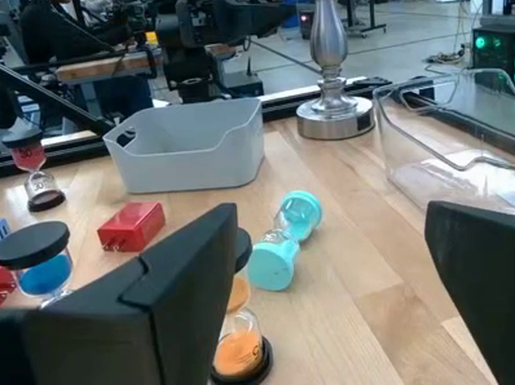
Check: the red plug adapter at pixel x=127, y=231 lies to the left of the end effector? yes
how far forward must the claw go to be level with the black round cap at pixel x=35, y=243 143 mm
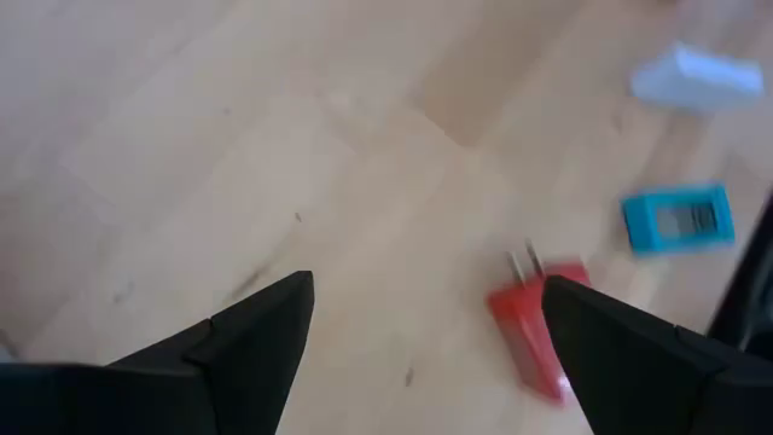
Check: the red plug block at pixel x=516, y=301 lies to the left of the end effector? no
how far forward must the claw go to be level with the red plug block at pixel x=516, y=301 64 mm
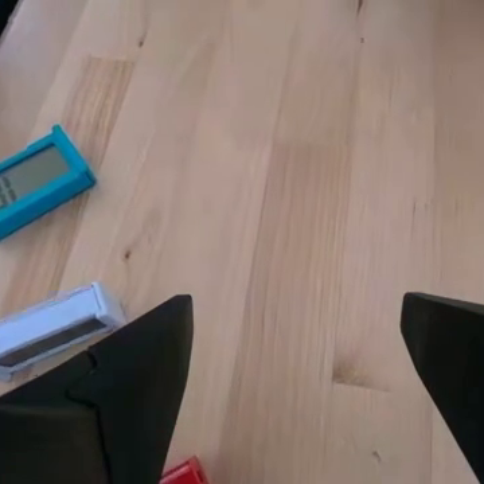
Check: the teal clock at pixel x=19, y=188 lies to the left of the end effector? yes
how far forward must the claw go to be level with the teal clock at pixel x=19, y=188 126 mm
